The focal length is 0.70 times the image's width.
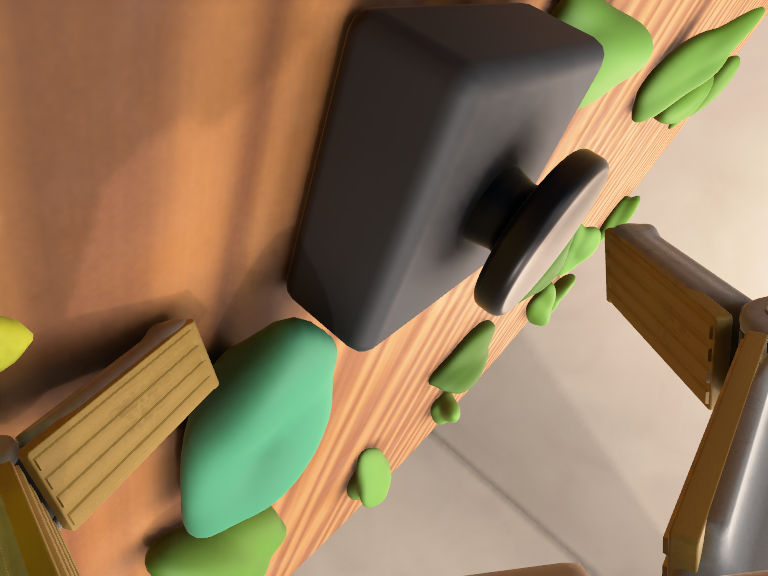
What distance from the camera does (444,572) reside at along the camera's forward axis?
2.341 m

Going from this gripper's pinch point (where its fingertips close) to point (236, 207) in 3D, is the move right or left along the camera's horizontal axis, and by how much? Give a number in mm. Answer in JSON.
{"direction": "left", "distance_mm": 43}

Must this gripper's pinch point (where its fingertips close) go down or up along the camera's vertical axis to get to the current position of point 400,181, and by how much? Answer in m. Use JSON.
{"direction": "up", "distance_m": 0.036}

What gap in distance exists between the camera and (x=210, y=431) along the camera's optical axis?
0.634 feet

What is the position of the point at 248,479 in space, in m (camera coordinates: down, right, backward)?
(0.079, -0.056, -0.223)

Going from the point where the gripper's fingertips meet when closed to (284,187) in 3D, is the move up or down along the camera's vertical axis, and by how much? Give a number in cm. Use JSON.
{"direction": "up", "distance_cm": 3.8}

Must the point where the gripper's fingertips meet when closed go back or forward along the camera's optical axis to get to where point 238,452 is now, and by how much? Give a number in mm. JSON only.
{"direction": "forward", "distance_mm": 29}

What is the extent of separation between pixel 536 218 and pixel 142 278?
114 millimetres

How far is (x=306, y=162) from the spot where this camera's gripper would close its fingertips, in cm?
5.2

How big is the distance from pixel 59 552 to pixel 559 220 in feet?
0.482

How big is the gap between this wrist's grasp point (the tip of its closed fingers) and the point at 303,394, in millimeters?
44

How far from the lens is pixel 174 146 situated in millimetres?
128

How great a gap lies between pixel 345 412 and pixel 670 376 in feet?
6.165

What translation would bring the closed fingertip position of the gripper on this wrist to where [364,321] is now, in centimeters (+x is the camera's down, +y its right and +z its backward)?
(0.6, -0.6, -1.4)

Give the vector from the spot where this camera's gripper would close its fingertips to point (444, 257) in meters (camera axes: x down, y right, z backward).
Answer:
(-0.017, 0.022, -0.024)

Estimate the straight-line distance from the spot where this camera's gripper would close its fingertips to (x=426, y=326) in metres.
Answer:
0.282

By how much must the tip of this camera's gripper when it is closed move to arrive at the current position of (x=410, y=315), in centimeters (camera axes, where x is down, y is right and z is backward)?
(0.5, 1.1, -3.6)

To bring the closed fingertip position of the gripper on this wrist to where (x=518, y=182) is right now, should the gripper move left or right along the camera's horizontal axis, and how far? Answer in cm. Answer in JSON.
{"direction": "right", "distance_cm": 4.7}

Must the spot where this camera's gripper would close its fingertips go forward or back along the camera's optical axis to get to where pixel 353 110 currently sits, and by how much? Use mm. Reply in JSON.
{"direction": "back", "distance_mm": 19}

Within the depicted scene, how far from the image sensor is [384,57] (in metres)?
0.140
